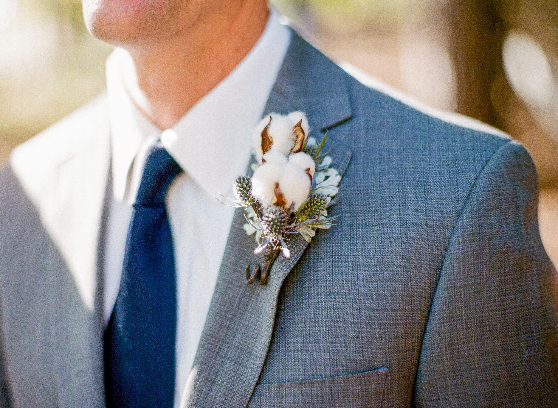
camera-to-boutonniere at column 284, row 188 distance (millimeters) = 358
the cotton boll at column 294, row 185 depth value (millimeters) = 356
the shirt collar at column 203, row 122 distance from viewpoint (millimeters) = 440
true distance the boutonniere at column 284, row 188 to the tie knot at column 156, row 176 (millimeters) = 120
camera-nearest of the point at column 301, row 242 and the point at column 120, row 186 = point at column 301, row 242
the tie knot at column 156, row 176 distance from lens (millimeters) = 435
sensor-to-point at column 426, row 133 distance (millimeters) = 422
the point at column 437, row 182 depth (from camera) (millimeters) = 399
